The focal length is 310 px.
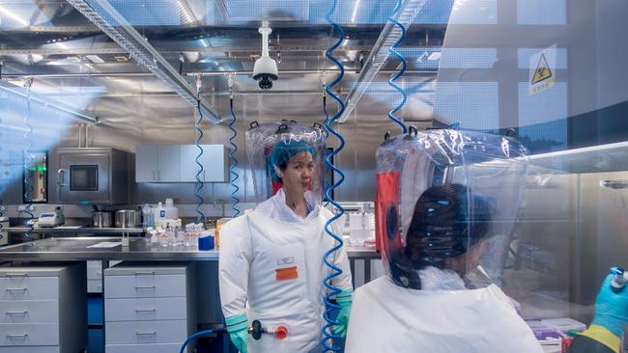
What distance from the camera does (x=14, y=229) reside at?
4.35m

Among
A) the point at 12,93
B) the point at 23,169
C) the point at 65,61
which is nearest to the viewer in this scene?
the point at 12,93

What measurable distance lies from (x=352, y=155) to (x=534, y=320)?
371 cm

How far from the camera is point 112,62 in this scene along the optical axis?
12.1 ft

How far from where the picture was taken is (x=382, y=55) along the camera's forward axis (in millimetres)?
2088

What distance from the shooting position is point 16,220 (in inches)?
182

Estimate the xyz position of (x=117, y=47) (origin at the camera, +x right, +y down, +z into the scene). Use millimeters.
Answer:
(-1740, -1142, 2723)

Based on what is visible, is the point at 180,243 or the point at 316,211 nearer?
the point at 316,211

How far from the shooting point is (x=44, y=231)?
4.20m

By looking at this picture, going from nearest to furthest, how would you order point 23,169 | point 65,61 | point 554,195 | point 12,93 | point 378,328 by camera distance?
point 378,328
point 554,195
point 12,93
point 65,61
point 23,169

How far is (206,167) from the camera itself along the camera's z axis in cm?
417

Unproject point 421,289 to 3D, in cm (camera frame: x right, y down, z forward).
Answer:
(24, 25, 68)

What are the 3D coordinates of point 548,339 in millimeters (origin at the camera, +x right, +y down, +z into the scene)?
(822, 575, 1079)

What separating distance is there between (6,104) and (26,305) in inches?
156

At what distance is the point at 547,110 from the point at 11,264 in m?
3.49

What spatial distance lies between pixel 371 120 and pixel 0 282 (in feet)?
14.4

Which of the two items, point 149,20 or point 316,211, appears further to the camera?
point 149,20

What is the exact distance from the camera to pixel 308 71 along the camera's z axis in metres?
3.93

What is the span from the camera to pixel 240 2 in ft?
7.41

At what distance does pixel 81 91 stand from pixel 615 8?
5895mm

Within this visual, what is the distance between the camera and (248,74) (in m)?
4.05

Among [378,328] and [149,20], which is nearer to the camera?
[378,328]

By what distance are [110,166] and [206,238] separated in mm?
2760
